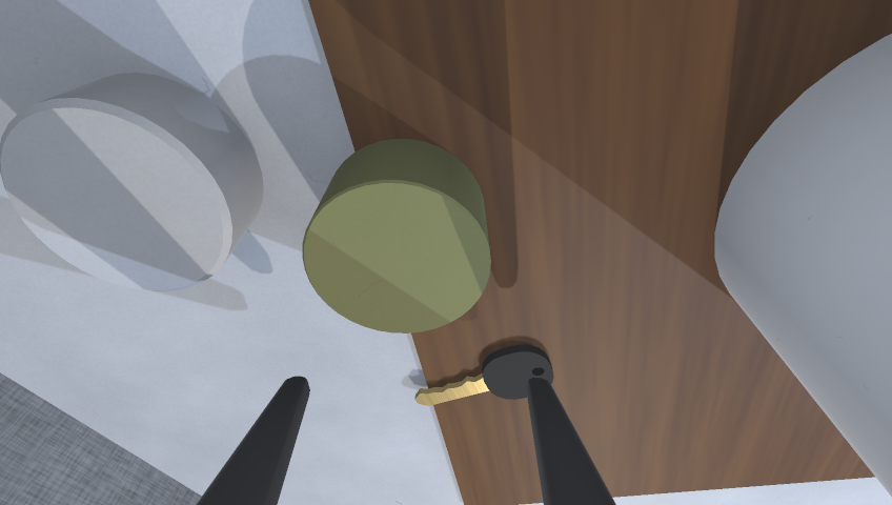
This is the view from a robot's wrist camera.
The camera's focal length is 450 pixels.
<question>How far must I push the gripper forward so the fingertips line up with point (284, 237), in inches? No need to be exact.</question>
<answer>Approx. 1 in</answer>
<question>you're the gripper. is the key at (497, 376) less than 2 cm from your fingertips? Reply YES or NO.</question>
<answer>NO</answer>
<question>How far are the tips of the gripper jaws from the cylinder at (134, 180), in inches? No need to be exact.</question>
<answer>Approx. 3 in</answer>
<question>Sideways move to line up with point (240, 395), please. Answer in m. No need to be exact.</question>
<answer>Left 0.07 m</answer>
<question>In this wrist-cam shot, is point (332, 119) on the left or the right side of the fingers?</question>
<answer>Left</answer>
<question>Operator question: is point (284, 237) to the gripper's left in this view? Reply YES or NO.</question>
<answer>YES</answer>
